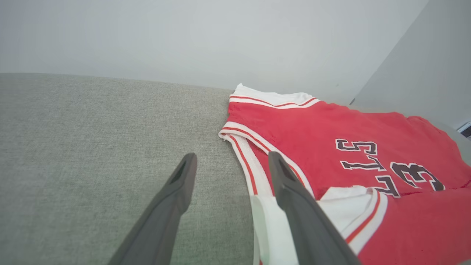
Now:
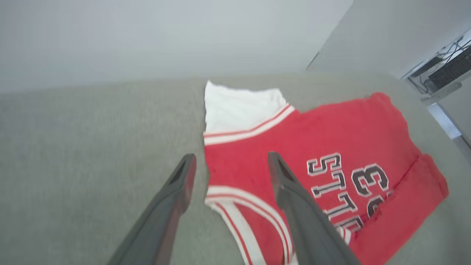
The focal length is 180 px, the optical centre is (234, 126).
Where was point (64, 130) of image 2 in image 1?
[86, 100]
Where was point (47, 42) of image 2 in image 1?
[99, 40]
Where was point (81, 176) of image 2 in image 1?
[83, 143]
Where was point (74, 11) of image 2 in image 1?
[131, 14]
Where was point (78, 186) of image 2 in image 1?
[76, 153]
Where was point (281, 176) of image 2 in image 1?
on the gripper
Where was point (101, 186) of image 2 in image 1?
[102, 158]
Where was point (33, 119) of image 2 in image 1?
[59, 86]
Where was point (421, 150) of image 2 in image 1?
out of view
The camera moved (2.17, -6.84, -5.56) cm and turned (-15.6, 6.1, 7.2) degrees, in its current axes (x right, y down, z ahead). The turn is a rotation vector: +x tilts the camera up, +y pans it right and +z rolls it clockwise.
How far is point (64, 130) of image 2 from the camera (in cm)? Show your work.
Same point in image 1: (86, 100)
Lens distortion: too large to triangulate
Depth ≈ 23.8 cm
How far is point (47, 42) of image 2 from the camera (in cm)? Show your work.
Same point in image 1: (99, 40)
Lens distortion: too large to triangulate
Depth ≈ 34.3 cm
